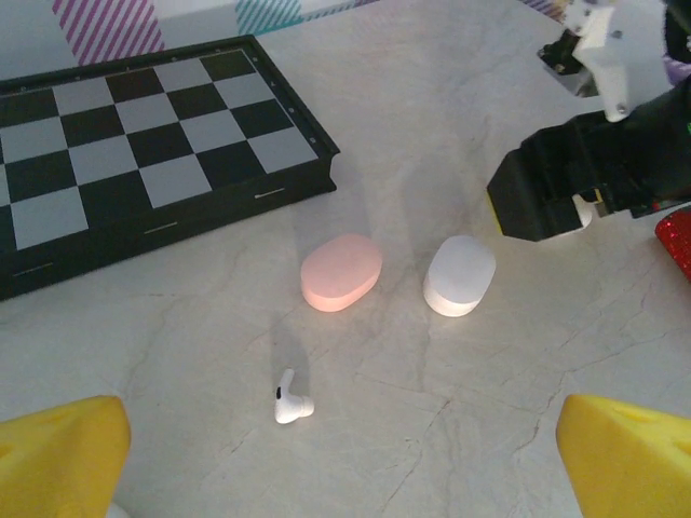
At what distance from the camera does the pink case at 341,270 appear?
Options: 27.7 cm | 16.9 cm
27.7 cm
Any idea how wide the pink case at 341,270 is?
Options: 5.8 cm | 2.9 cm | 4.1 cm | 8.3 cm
5.8 cm
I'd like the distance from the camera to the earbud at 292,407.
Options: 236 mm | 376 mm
236 mm
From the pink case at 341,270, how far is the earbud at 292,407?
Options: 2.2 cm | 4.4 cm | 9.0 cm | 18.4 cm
9.0 cm
